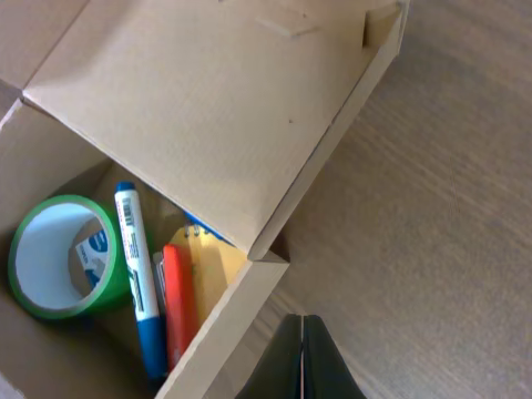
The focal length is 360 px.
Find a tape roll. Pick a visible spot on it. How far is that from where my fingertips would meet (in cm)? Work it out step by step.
Where the fingertips would meet: at (302, 330), depth ~ 9.5 cm
Tape roll: at (47, 294), depth ~ 27.2 cm
Forward = object depth - fingertip depth = 27.2 - 9.5 = 17.7 cm
Right of the fingertips ~ -19.6 cm
Down from the fingertips ~ 3.8 cm
Distance = sqrt(forward**2 + right**2 + down**2) = sqrt(17.7**2 + (-19.6)**2 + 3.8**2) = 26.7 cm
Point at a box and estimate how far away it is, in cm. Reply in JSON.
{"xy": [194, 95], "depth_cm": 21.0}
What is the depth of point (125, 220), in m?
0.257
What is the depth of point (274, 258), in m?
0.244
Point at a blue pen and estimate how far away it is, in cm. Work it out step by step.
Location: (150, 320)
Opposite edges: (127, 182), (160, 378)
Size in the image = sqrt((160 - 127)**2 + (378 - 182)**2) = 199 px
True size ~ 13.9 cm
Distance = focal length * true size / size in the image = 360 * 13.9 / 199 = 25.1 cm
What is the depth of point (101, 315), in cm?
29.6
